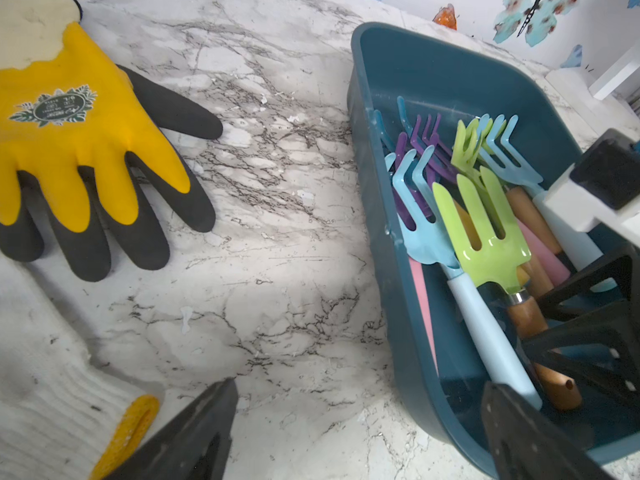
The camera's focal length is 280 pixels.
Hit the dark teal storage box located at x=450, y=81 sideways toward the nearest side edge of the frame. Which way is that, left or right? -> right
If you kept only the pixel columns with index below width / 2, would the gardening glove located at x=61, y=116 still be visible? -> yes
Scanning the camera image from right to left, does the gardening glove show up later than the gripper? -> yes
